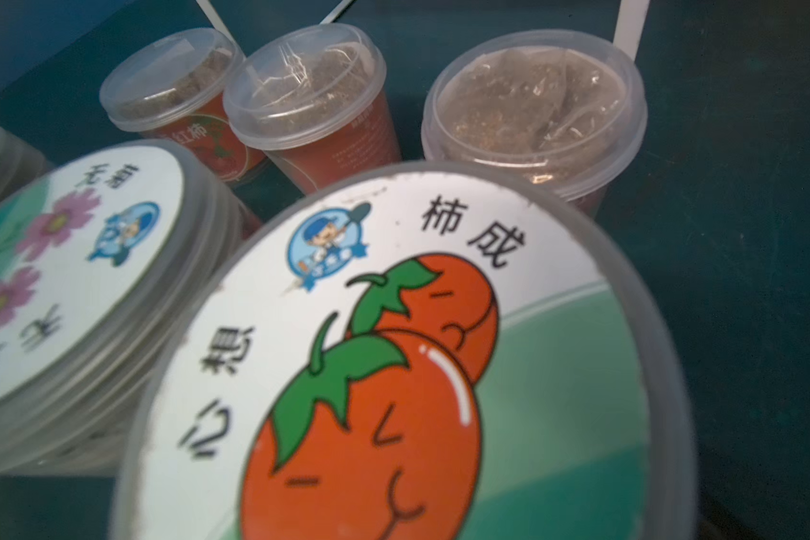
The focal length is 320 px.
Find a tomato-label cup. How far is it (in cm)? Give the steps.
Pixel: (304, 100)
Edges: (238, 136), (384, 82)
Size in pixels = √((384 - 238)² + (136 - 82)²) = 156 px
True size ≈ 7.4 cm
Depth = focal length × true size / size in pixels = 320 × 7.4 / 156 = 15.2 cm
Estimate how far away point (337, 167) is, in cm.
16.5
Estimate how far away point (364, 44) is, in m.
0.171
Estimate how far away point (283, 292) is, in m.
0.070
